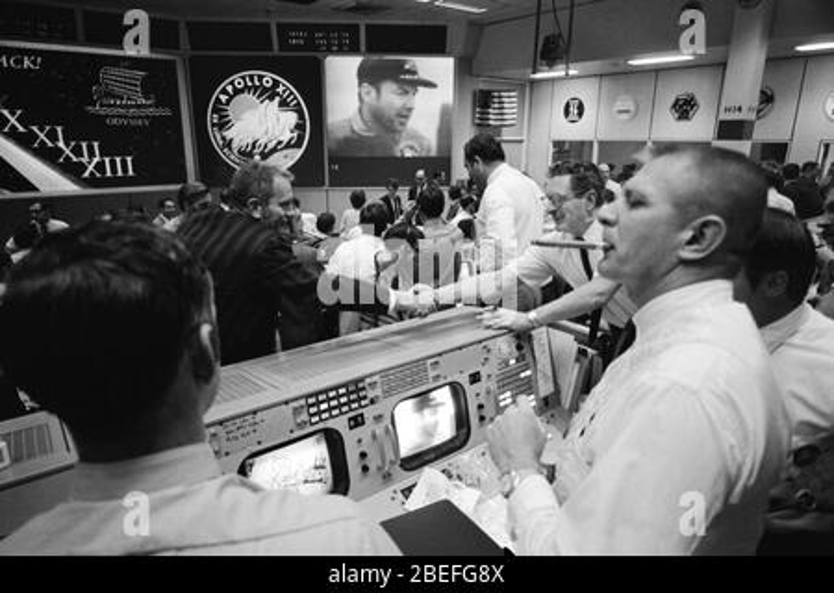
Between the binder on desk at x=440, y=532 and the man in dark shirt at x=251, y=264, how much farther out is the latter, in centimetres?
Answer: Roughly 96 centimetres.
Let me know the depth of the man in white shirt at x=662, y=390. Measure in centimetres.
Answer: Approximately 102 centimetres.
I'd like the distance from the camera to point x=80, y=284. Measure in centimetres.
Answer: Maybe 82 centimetres.
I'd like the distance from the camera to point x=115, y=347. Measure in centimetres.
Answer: It's about 83 centimetres away.
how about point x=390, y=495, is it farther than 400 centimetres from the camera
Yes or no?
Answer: no
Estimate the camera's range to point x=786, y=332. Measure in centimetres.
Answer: Around 160 centimetres.
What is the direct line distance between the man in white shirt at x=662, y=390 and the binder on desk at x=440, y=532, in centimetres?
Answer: The distance is about 55 centimetres.
